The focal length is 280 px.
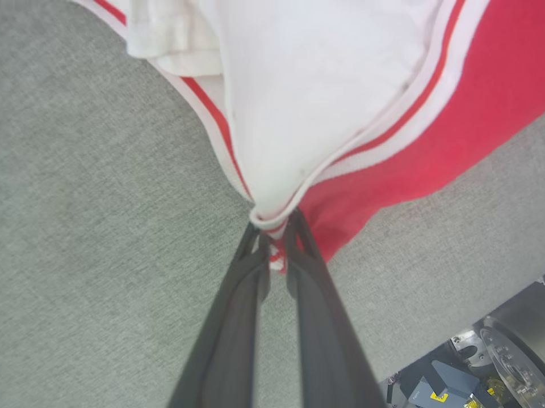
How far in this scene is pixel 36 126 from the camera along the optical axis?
123mm

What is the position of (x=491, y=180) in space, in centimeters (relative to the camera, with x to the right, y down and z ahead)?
(11.9, -1.3, 14.0)

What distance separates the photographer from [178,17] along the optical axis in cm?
10.7

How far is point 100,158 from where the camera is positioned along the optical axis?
0.415 ft

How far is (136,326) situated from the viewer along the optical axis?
149 mm

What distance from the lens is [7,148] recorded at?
0.409ft

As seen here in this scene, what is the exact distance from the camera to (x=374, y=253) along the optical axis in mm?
148

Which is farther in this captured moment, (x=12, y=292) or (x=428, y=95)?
(x=12, y=292)

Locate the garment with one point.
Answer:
(327, 114)

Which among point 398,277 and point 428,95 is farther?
point 398,277

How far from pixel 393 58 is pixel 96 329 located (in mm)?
194

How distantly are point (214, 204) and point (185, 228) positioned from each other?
0.059 ft

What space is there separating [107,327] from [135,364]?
0.027 m

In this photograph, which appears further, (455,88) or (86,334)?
(86,334)

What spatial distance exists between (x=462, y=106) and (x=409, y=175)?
40 millimetres

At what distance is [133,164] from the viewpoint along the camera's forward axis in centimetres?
12.8

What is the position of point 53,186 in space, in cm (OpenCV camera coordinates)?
(-9.9, -0.8, 12.9)

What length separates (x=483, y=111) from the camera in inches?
4.90
